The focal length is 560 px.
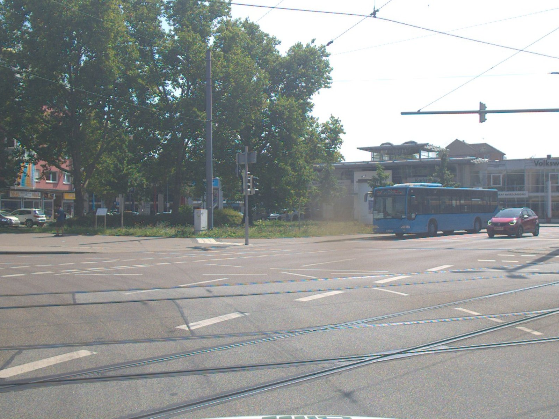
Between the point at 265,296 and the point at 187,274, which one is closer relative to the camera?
the point at 265,296

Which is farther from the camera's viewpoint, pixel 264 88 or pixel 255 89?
pixel 264 88

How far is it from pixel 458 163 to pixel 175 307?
219 feet

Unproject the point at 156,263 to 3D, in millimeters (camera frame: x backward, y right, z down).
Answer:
(-15996, -3493, 1455)

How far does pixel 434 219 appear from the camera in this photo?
112 ft

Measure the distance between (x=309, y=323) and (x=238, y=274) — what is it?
5699mm

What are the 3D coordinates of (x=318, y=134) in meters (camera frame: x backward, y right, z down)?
(-51.68, 3.54, -6.53)

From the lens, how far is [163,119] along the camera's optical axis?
43480 millimetres

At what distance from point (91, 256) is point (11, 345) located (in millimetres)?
12764

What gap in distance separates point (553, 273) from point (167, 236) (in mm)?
21182

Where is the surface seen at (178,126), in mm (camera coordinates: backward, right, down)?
(-50483, -9071, -7111)

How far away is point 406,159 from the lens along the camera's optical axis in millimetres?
72547

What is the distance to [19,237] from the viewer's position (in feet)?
93.3

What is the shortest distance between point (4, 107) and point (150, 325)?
36900mm

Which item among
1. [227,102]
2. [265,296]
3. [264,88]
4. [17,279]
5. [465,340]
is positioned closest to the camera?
[465,340]

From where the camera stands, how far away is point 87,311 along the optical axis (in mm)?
8621

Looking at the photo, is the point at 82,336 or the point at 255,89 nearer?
the point at 82,336

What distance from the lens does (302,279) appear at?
12.4 metres

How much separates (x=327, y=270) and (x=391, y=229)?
19.2m

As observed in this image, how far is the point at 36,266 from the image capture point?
15090 mm

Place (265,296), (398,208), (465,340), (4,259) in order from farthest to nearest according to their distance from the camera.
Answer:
(398,208) → (4,259) → (265,296) → (465,340)

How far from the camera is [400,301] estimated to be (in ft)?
30.9

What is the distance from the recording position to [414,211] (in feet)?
106
